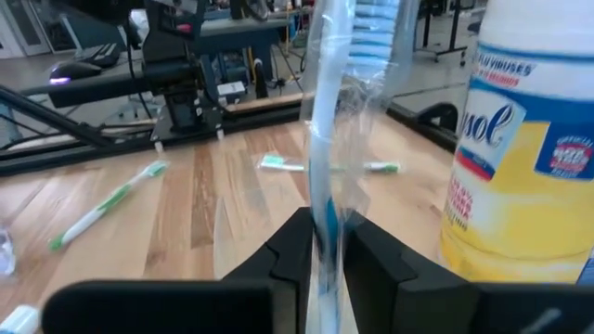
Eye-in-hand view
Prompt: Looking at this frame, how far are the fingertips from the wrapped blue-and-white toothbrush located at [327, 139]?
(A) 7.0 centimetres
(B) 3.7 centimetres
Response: B

